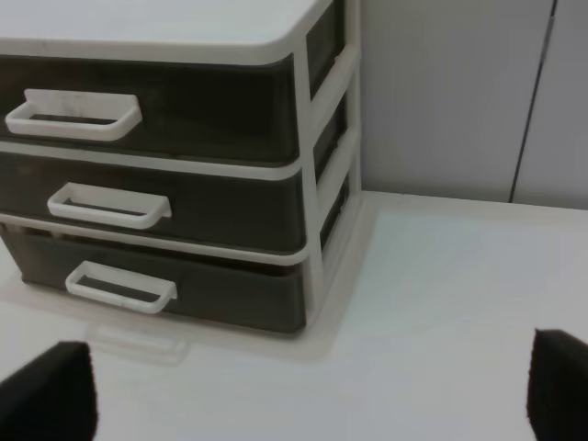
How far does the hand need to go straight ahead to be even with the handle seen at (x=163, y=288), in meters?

0.347 m

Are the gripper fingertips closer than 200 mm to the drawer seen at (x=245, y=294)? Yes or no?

no

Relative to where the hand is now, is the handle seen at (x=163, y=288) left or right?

left

